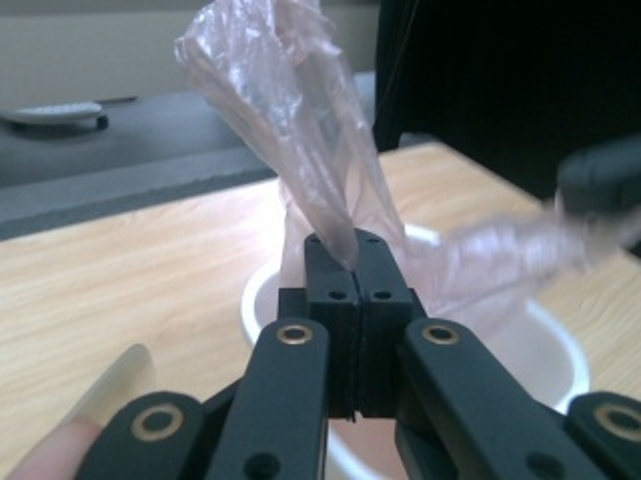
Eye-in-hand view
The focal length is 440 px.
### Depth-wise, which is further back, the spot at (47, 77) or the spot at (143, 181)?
the spot at (143, 181)

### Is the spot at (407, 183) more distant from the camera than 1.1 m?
no

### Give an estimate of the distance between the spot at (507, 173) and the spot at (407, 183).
0.90 m

